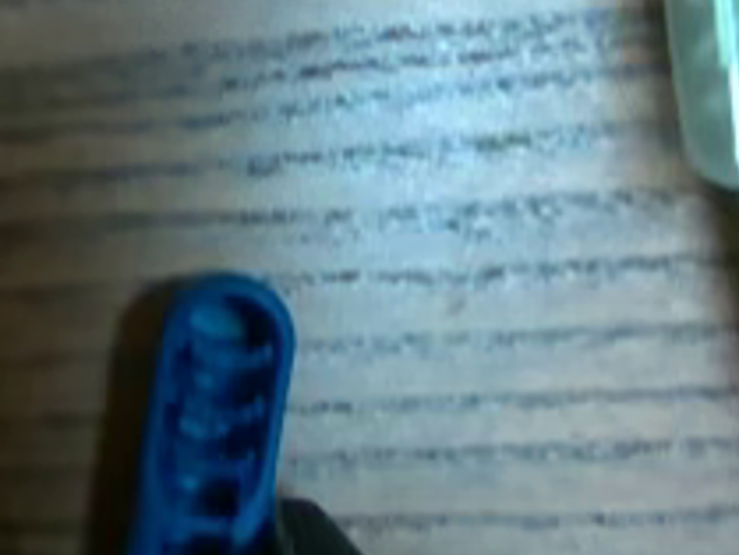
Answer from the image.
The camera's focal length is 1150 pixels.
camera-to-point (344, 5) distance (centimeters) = 9.9
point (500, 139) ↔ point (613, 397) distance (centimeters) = 2.4
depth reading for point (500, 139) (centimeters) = 10.3
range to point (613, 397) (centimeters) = 10.7
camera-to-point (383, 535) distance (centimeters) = 10.3
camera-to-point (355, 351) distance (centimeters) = 10.2
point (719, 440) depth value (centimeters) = 10.9
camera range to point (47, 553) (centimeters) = 9.7
